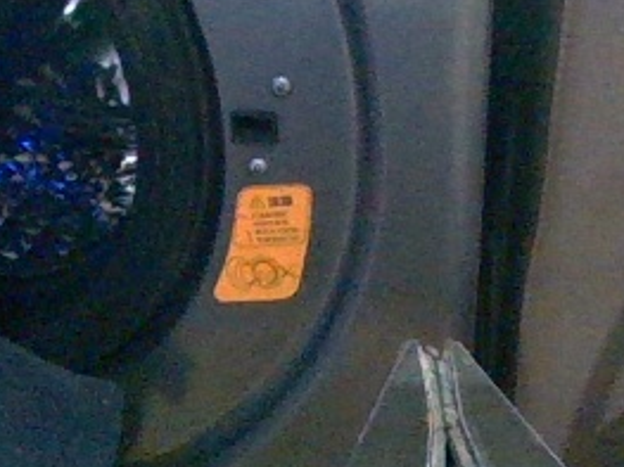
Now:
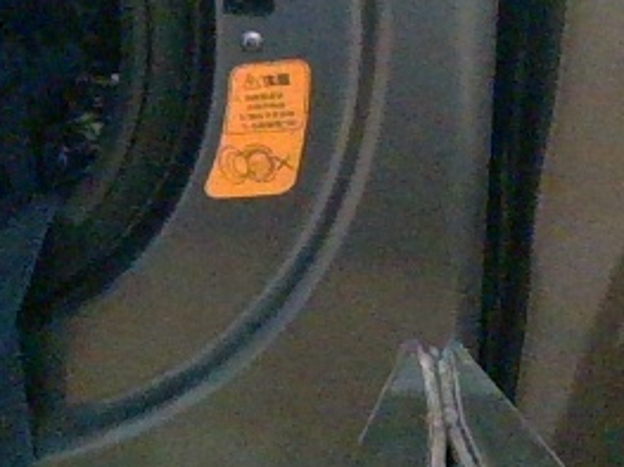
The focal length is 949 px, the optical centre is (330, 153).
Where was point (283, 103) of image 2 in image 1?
[287, 220]
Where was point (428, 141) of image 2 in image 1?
[421, 255]
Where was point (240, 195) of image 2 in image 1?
[247, 299]
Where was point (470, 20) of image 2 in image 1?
[461, 150]
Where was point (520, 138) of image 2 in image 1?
[508, 248]
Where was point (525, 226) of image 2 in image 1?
[512, 324]
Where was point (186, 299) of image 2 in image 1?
[195, 389]
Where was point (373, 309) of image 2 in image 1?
[370, 400]
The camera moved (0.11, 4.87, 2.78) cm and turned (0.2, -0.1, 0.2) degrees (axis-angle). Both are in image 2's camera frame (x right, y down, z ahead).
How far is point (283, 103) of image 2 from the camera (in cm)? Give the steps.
Same point in image 1: (287, 220)
Lens distortion: small
With the camera's turn undone = (287, 220) rotated by (-0.2, 0.1, -0.2) degrees = (289, 223)
Shift in y = 223 - 103 = 120 px
Pixels from centre = 223 - 153 = 70 px
Depth = (focal length * move down - pixels from centre * move ahead) / shift = (949 * 4.87 - 70 * 2.78) / 120 = (4621.63 - 194.6) / 120 = 4427.03 / 120 = 36.9 cm
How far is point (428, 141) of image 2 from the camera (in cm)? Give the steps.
Same point in image 1: (421, 255)
Lens distortion: small
With the camera's turn undone = (421, 255) rotated by (-0.2, 0.1, -0.2) degrees = (423, 258)
Shift in y = 258 - 141 = 117 px
Pixels from centre = 258 - 153 = 105 px
Depth = (focal length * move down - pixels from centre * move ahead) / shift = (949 * 4.87 - 105 * 2.78) / 117 = (4621.63 - 291.9) / 117 = 4329.73 / 117 = 37.0 cm
